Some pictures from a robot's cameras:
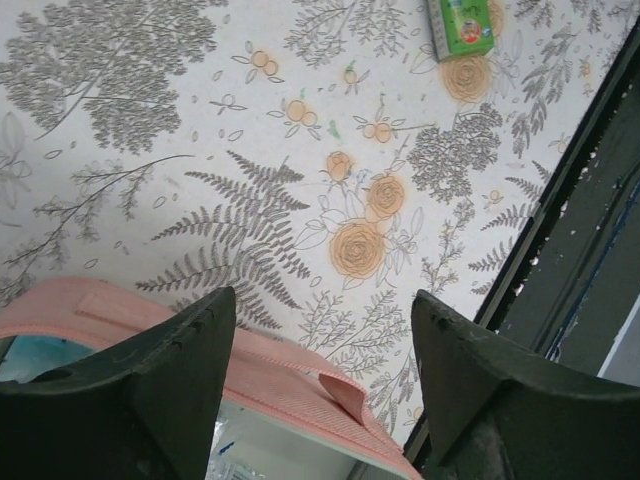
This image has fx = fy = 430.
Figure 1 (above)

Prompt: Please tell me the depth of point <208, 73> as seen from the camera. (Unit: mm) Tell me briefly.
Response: The depth of point <208, 73> is 253 mm.

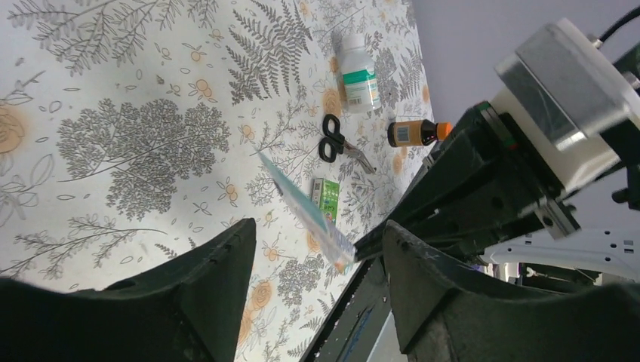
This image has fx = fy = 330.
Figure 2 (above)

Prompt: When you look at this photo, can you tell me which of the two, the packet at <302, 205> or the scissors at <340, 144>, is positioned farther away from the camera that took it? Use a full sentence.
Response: Between the packet at <302, 205> and the scissors at <340, 144>, the object deeper in the scene is the scissors.

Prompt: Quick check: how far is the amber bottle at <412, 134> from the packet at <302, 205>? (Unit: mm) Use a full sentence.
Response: Measured in 3D, the distance from the amber bottle at <412, 134> to the packet at <302, 205> is 411 mm.

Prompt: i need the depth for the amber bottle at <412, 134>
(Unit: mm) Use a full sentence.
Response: Judging by eye, the amber bottle at <412, 134> is 547 mm from the camera.

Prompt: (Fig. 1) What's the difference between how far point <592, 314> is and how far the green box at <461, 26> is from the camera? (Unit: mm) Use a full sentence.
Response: The additional distance from the camera to point <592, 314>, beyond the green box at <461, 26>, is 81 mm.

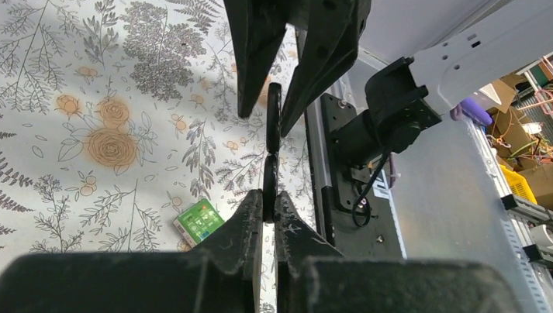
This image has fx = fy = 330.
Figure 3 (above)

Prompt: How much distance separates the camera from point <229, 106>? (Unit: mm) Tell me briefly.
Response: Measured from the camera, point <229, 106> is 416 mm away.

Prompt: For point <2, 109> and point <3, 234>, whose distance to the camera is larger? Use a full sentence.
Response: Of the pair point <2, 109> and point <3, 234>, the one farther out is point <2, 109>.

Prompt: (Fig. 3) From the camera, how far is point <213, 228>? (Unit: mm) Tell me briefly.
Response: Point <213, 228> appears at a camera distance of 302 mm.

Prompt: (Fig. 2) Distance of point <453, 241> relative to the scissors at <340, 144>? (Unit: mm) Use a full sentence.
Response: Measured point to point, the scissors at <340, 144> and point <453, 241> are 264 mm apart.

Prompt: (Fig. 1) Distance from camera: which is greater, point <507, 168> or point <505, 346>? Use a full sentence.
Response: Comparing point <507, 168> with point <505, 346>, the object at greater depth is point <507, 168>.

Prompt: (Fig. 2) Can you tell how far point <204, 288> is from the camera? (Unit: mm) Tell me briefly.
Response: Along the camera's viewing axis, point <204, 288> is 86 mm out.

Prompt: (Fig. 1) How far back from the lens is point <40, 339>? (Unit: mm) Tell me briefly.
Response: Looking through the camera, point <40, 339> is about 224 mm away.

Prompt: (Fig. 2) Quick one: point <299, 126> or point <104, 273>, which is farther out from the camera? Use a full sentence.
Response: Comparing how far point <104, 273> and point <299, 126> are from the camera, the farther is point <299, 126>.

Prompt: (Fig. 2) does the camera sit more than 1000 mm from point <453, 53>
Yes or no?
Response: no

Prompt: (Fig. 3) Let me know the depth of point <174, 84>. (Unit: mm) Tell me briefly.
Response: From the lens, point <174, 84> is about 385 mm away.

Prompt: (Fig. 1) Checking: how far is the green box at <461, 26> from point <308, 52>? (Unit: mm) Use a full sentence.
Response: The actual distance between the green box at <461, 26> and point <308, 52> is close to 102 mm.

